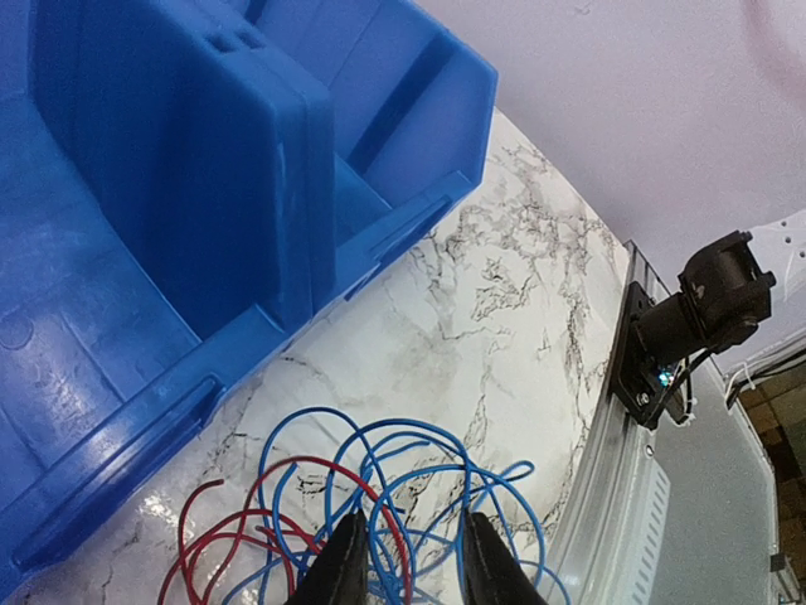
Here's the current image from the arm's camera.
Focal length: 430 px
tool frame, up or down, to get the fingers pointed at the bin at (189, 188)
The gripper should go up.
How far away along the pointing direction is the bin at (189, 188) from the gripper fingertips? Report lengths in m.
About 0.057 meters, forward only.
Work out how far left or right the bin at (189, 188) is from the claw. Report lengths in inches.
2.7 inches to the left, more or less.
